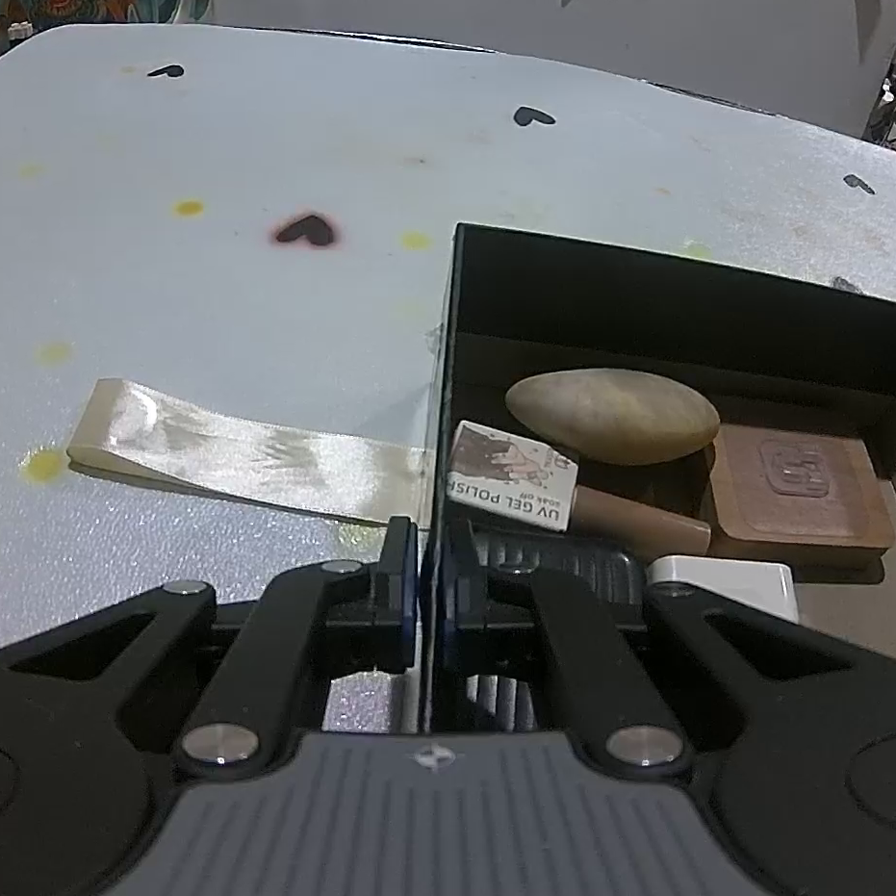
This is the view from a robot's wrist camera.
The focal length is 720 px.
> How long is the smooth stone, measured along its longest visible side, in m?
Roughly 0.069 metres at its longest.
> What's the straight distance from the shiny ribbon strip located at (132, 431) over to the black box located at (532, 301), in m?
The distance is about 0.138 metres.
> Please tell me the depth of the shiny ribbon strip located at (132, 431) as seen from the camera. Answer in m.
0.222 metres or so.
